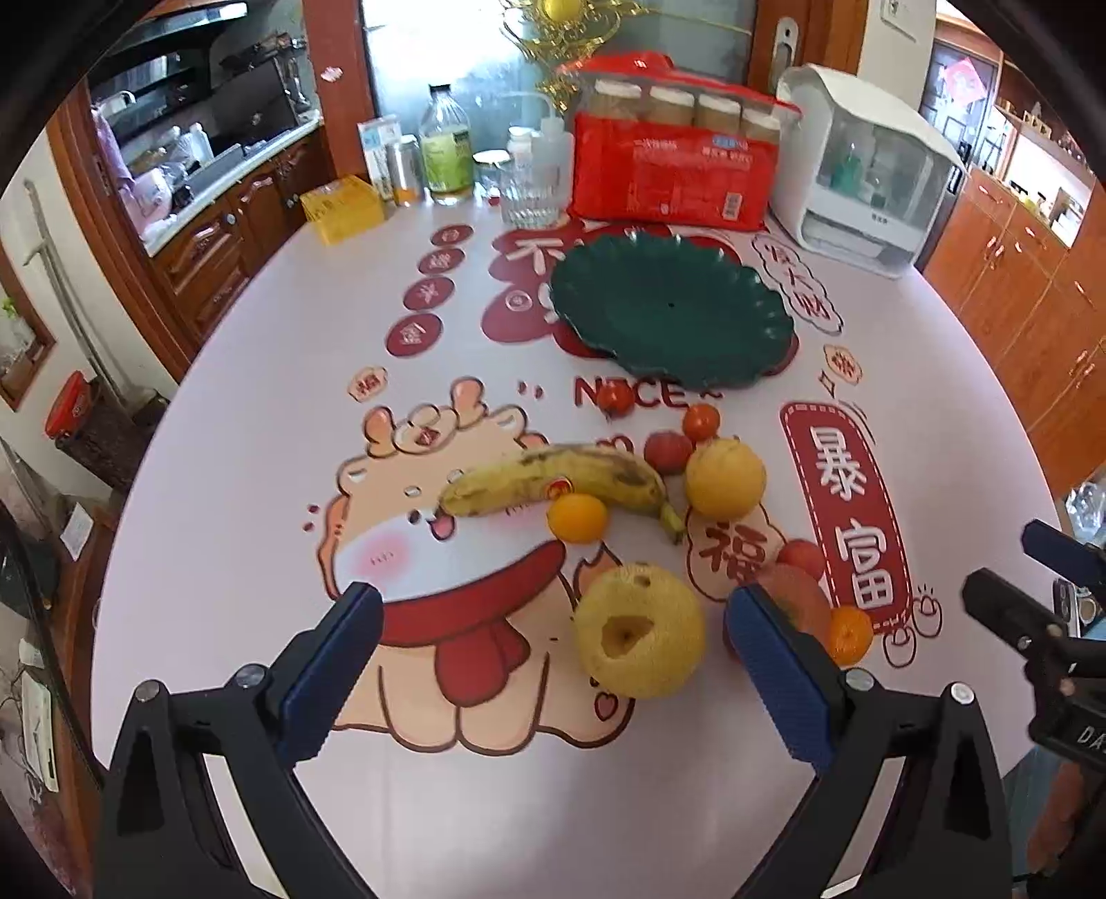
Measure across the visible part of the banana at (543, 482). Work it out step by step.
Real size ~ 12.6 cm
Opposite edges: (464, 473), (666, 497)
Apparent size = sqrt((666 - 464)**2 + (497 - 473)**2) = 203 px
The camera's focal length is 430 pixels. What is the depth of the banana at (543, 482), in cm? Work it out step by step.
Depth = focal length * real size / apparent size = 430 * 12.6 / 203 = 26.7 cm
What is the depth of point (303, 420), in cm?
31.8
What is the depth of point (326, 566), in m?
0.253
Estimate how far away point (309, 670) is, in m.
0.070
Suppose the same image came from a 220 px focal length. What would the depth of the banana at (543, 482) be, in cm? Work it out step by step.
Depth = focal length * real size / apparent size = 220 * 12.6 / 203 = 13.7 cm
